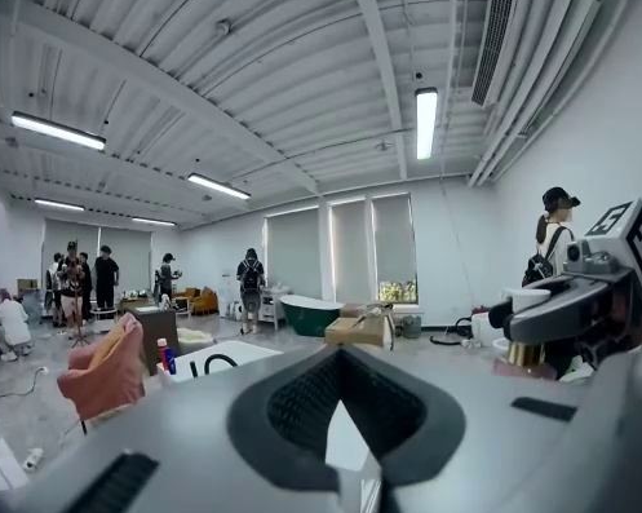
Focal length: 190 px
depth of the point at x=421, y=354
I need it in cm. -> 224.7 centimetres.
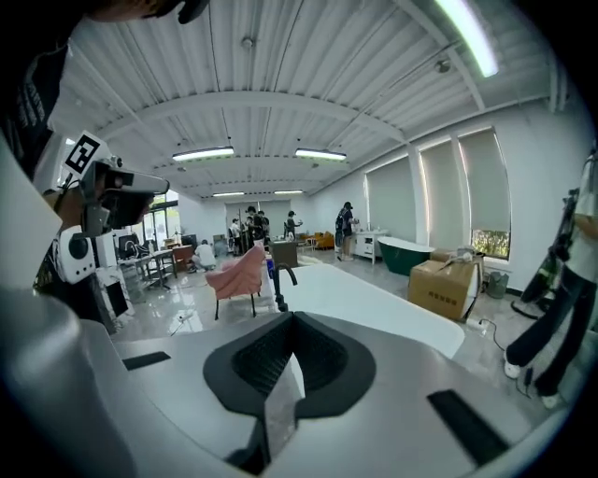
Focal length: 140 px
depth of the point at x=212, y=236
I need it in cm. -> 504.7 centimetres.
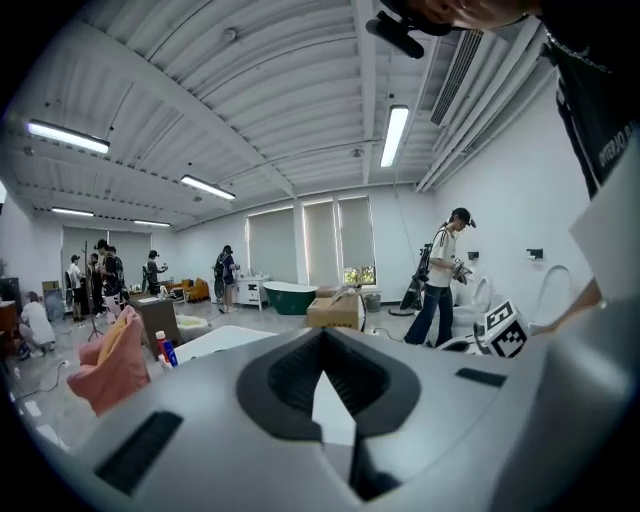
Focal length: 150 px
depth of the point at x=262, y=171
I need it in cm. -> 230.4 centimetres.
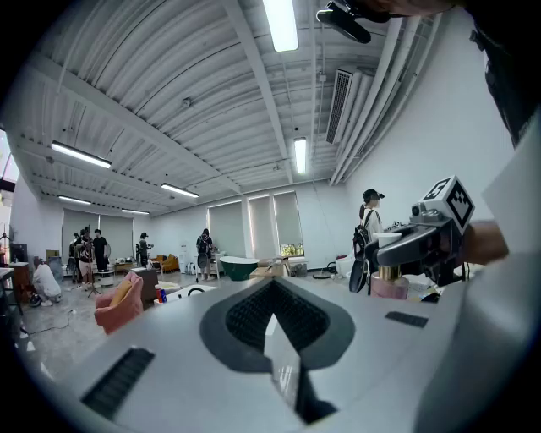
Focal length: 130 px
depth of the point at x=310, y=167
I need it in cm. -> 327.8 centimetres.
